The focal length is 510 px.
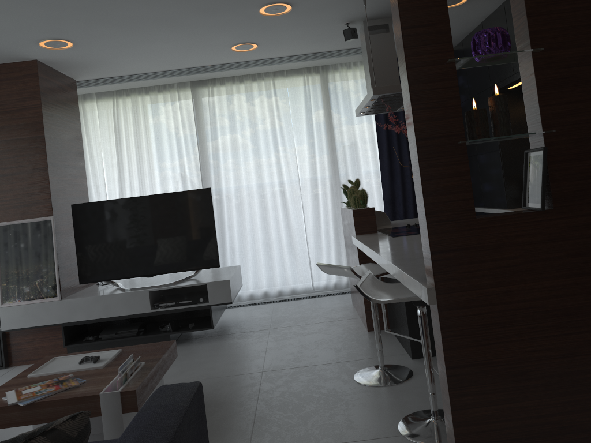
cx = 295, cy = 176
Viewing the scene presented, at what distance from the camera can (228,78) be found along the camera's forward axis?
583 cm

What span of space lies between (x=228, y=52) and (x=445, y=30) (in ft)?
10.8

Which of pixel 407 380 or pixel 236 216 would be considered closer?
pixel 407 380

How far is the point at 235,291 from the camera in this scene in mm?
4497

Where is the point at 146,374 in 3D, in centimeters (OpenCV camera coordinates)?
(-74, 99, 253)

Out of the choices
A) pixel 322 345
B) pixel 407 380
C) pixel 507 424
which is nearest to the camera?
pixel 507 424

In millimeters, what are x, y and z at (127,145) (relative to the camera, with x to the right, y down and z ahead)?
(-1923, -347, 5826)

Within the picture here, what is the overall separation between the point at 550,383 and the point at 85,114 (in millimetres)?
5422

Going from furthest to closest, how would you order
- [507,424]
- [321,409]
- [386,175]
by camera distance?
1. [386,175]
2. [321,409]
3. [507,424]

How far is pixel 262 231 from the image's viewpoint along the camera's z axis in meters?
5.80

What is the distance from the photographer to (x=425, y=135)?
70.9 inches

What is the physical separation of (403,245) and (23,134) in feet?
10.9

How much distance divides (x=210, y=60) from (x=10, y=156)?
1.99 metres

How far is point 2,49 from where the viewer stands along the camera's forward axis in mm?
4009

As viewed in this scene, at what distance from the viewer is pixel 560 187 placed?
1796 mm

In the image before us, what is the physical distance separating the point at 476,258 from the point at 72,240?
12.8ft

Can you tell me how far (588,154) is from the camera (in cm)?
180

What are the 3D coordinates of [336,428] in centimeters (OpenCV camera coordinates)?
(20, 121, 245)

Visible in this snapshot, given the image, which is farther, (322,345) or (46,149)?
(46,149)

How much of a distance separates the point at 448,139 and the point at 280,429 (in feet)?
5.47

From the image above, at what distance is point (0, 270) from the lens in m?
4.26

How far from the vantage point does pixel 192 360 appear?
12.5 ft

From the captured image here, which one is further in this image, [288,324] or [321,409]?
[288,324]
